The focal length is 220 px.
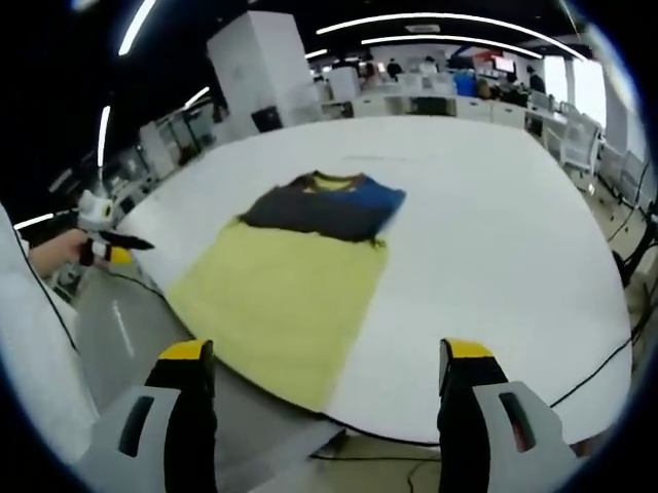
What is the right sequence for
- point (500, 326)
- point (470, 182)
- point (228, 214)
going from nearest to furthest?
point (500, 326)
point (470, 182)
point (228, 214)

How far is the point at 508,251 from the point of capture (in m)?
0.238

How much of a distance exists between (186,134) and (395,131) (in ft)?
25.509

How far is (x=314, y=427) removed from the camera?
6.20 inches

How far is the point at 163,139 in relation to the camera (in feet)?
16.593

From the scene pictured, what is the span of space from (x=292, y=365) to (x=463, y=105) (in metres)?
2.484

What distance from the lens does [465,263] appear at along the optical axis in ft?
0.822

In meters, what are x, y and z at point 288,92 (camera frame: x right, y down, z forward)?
(-0.527, -2.191, 2.507)

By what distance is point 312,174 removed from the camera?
51.4 centimetres

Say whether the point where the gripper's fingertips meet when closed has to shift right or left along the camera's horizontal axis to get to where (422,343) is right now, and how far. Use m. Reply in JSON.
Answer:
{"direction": "right", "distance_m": 0.089}

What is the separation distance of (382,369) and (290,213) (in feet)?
1.102

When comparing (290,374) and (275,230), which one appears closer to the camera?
(290,374)

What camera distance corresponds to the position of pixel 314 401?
0.578 feet

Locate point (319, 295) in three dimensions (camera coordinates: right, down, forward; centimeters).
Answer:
(-0.8, 6.2, 27.7)

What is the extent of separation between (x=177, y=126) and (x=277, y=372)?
8161 millimetres

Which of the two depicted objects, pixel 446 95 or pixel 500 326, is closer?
pixel 500 326

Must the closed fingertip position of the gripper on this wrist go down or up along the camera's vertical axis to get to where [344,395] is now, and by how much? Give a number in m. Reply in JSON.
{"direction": "down", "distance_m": 0.091}

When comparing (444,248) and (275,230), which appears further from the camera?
(275,230)

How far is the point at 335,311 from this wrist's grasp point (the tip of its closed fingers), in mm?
127

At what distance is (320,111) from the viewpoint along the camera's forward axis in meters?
3.098

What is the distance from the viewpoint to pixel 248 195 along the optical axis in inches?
22.92

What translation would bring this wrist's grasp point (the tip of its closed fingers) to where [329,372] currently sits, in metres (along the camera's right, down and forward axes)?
(-0.007, 0.074, 0.071)

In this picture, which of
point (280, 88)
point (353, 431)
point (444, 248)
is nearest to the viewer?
point (353, 431)

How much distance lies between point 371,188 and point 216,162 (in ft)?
3.626

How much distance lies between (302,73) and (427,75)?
196.1 cm

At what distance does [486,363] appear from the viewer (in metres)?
0.067

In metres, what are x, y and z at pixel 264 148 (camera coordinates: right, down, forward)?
(-0.307, -0.498, 0.993)
